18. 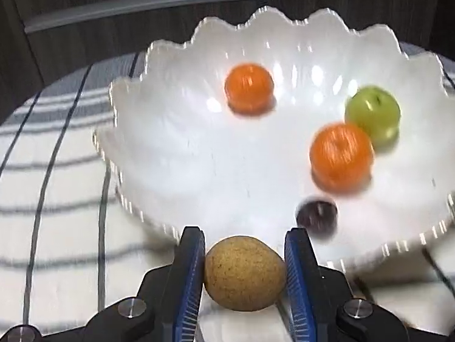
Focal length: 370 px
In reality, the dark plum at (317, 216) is 1.1 inches wide.
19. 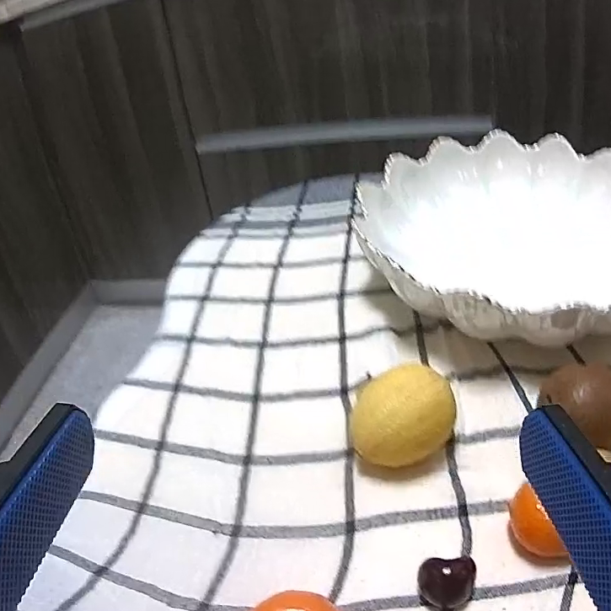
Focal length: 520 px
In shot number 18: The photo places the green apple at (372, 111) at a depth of 11.3 inches.
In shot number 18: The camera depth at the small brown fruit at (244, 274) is 4.2 inches.
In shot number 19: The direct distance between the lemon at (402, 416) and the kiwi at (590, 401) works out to 4.2 inches.
